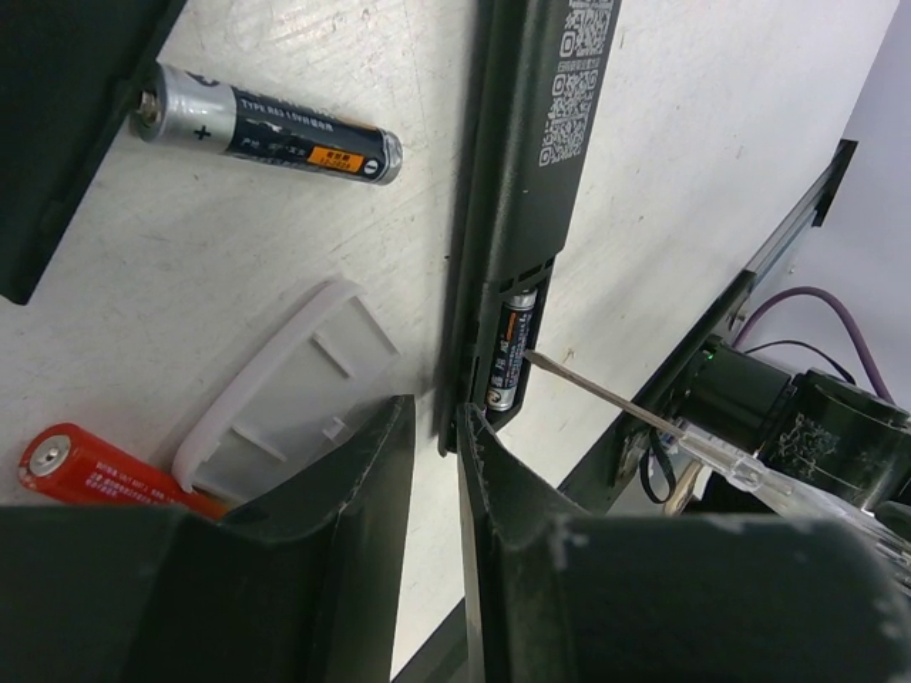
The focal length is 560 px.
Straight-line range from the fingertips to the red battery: eighty-six millimetres.
